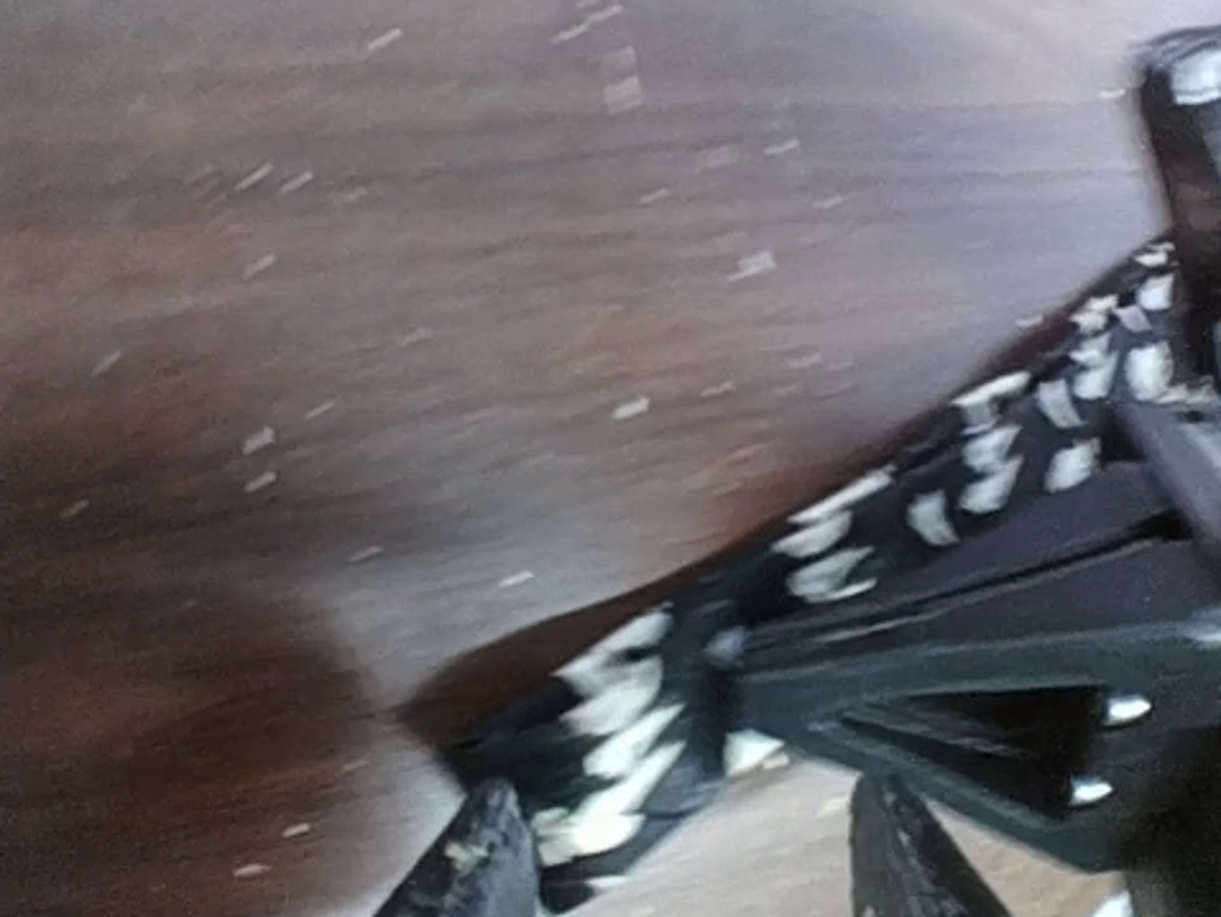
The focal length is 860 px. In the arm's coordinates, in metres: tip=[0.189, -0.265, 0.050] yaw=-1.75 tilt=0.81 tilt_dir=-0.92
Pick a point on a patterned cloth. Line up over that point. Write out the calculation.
Patterned cloth: at (629, 736)
Spot straight below the gripper: (568, 747)
Gap right in the picture ≈ 0.011 m
Gap up in the picture ≈ 0.000 m
Picture right, in the arm's axes = (cos(yaw), sin(yaw)) = (cos(-1.75), sin(-1.75)) = (-0.178, -0.984)
Picture up, in the arm's axes = (-sin(yaw), cos(yaw)) = (0.984, -0.178)
Move = gap right · picture right + gap up · picture up = 0.011 · (-0.178, -0.984) + 0.000 · (0.984, -0.178) = (-0.002, -0.011) m
Goal = tip + move = (0.189, -0.265) + (-0.002, -0.011) = (0.187, -0.276) m
Distance to move = √((-0.002)² + (-0.011)²) = 0.011 m
Lined up before moving (within 0.02 m)? 0.011 < 0.02, so yes
